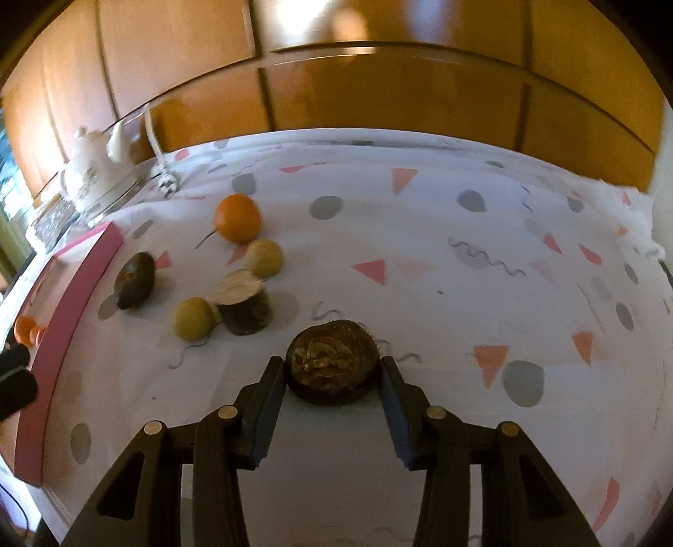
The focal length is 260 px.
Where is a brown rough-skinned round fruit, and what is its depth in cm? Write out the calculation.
Pixel: (332, 364)
Opposite edges: (288, 369), (379, 356)
Size in the image = sqrt((379 - 288)^2 + (369 - 356)^2) = 92 px
Actual size ≈ 4.0 cm
Distance from the camera = focal length * actual size / size in the image = 260 * 4.0 / 92 = 11.3 cm
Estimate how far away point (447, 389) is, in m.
0.115
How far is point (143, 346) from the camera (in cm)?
14.1
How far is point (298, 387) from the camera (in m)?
0.106
